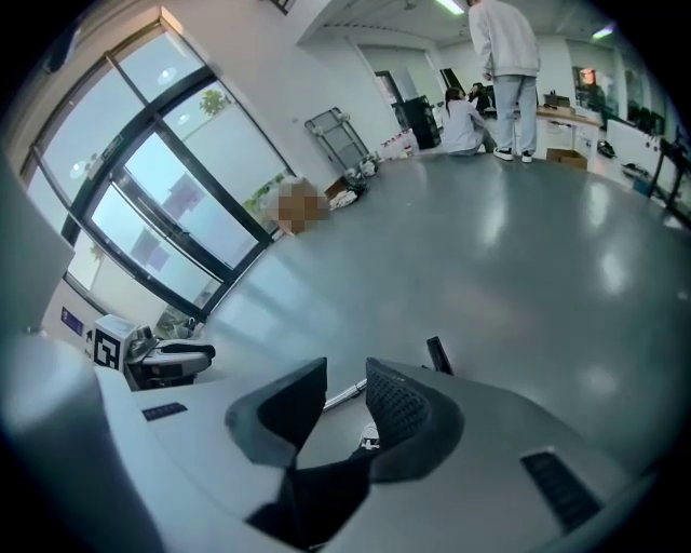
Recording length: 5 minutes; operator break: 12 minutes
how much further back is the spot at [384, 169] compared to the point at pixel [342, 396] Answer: 4.8 feet
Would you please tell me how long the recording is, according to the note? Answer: The recording is 5 minutes long.
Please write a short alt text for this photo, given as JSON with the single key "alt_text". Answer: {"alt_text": "Fisheye view past a gripper across a shiny grey floor, with glass doors on the left and people in the background"}
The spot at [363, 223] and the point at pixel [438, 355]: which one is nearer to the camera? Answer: the point at pixel [438, 355]
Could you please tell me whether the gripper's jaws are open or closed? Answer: The gripper's jaws are open.
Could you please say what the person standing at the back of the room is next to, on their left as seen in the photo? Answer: A seated person in a light top
